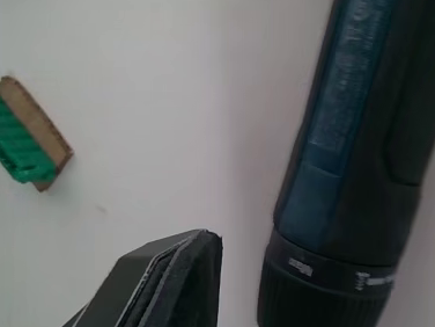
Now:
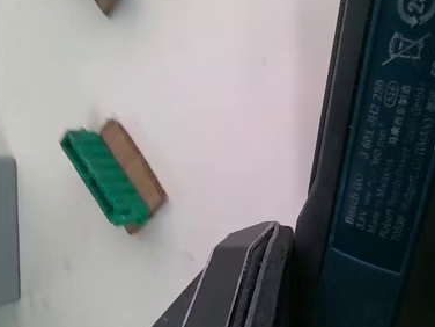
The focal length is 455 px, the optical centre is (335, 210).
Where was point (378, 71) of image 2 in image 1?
moved
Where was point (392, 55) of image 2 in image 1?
moved
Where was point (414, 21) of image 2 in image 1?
moved
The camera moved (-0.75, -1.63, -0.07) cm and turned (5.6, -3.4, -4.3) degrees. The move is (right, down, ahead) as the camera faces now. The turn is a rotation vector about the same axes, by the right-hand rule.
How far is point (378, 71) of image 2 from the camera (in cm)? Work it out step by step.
Match in image 1: it moved, so can't triangulate
Estimated depth: about 6.5 cm
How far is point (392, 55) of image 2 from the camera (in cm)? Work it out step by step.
Match in image 1: it moved, so can't triangulate
Estimated depth: about 6.3 cm
